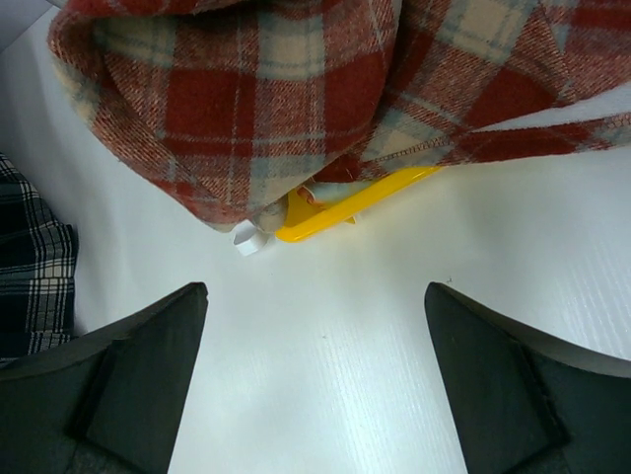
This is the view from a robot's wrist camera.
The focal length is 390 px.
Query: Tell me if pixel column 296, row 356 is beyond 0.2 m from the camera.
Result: Yes
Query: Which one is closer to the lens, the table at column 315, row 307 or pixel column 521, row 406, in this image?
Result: pixel column 521, row 406
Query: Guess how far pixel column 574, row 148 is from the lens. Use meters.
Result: 0.214
